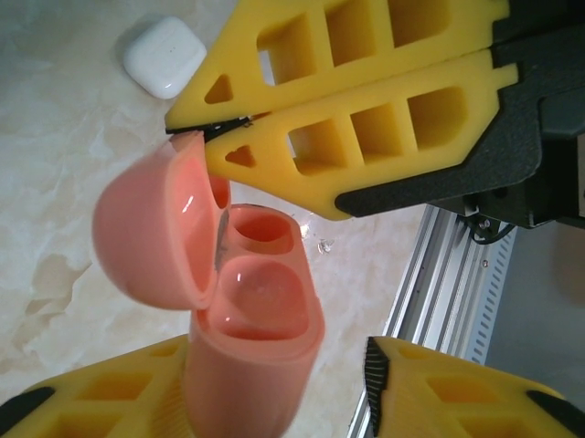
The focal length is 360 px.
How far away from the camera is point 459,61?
6.3 cm

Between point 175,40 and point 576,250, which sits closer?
point 175,40

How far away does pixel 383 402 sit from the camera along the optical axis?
0.08 m

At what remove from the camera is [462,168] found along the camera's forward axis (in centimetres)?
6.9

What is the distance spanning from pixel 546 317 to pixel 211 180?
59.6cm

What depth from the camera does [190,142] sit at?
2.43 inches

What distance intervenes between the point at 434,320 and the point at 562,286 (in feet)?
0.88

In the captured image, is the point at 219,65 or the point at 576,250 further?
the point at 576,250

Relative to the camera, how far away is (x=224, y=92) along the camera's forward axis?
0.236 ft

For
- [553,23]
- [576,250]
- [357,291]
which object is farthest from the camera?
[576,250]

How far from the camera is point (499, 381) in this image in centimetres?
6.5

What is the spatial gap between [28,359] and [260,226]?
21.3cm

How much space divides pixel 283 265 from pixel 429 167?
0.04 meters

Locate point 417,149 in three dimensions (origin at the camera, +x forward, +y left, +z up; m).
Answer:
(0.069, -0.025, 0.014)

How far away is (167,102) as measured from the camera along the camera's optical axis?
0.28 meters

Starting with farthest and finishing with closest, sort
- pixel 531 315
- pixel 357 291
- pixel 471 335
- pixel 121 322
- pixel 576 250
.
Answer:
pixel 576 250 > pixel 531 315 > pixel 471 335 > pixel 357 291 > pixel 121 322

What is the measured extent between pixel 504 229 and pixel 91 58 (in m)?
0.49

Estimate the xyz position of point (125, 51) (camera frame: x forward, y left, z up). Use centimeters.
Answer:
(25.1, 11.3, 12.0)

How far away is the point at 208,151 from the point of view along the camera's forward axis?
0.07 m

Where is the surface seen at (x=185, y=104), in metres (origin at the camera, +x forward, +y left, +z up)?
(0.071, 0.020, 0.023)

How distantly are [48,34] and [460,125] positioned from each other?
28.0cm

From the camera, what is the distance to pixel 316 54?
65 millimetres

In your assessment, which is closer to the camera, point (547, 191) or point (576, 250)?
point (547, 191)
